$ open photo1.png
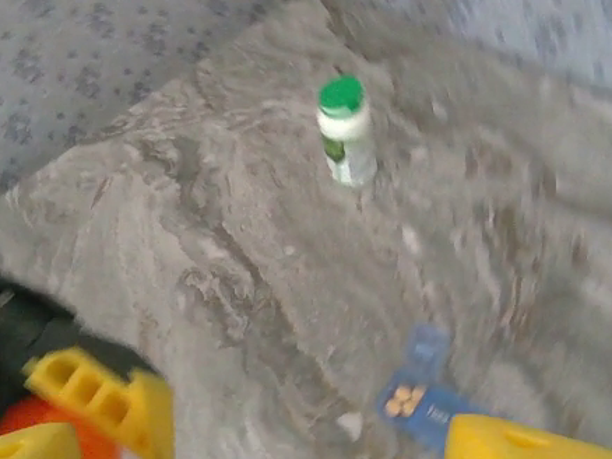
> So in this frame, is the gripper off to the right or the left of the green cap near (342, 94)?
left
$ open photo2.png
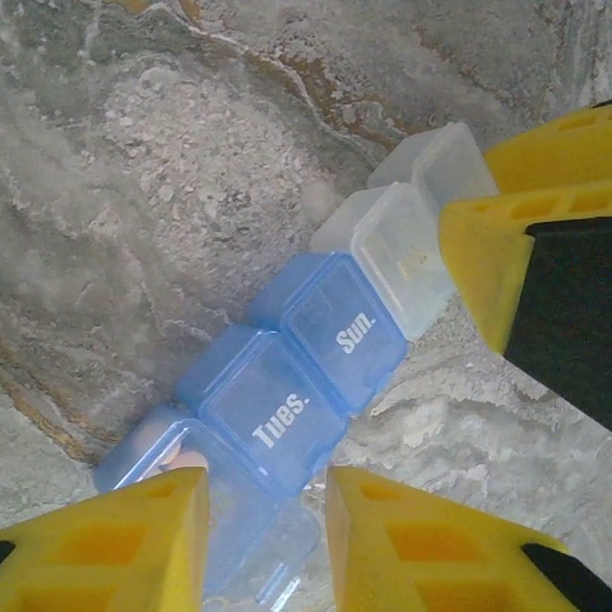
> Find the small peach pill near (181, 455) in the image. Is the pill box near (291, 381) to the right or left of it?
right
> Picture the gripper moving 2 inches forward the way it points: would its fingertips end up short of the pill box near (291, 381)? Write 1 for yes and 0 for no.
0
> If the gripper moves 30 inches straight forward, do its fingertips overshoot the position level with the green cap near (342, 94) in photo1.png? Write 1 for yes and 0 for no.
1
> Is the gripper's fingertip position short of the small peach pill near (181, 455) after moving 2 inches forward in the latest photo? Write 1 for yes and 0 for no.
0
